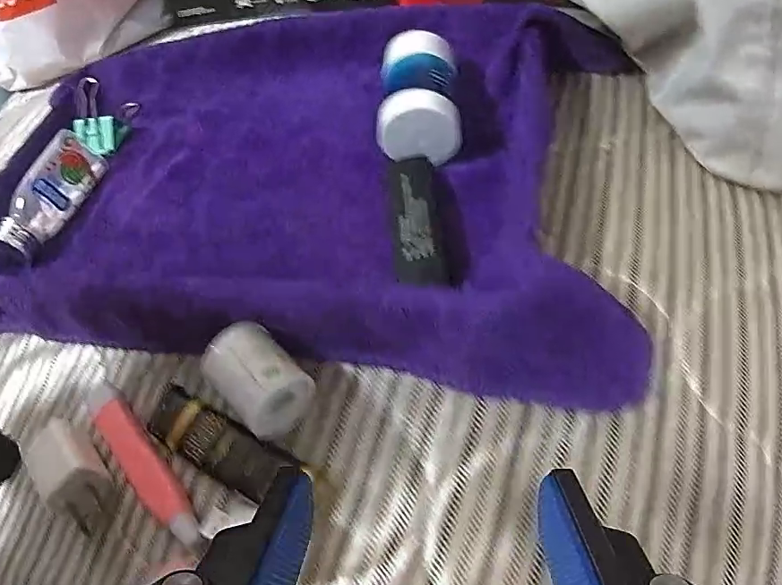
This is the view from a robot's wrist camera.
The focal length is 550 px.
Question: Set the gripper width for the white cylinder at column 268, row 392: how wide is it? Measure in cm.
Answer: My estimate is 2.6 cm.

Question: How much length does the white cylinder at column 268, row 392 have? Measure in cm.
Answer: I make the white cylinder at column 268, row 392 about 4.1 cm.

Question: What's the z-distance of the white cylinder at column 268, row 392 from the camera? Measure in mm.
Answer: It's roughly 175 mm from the lens.

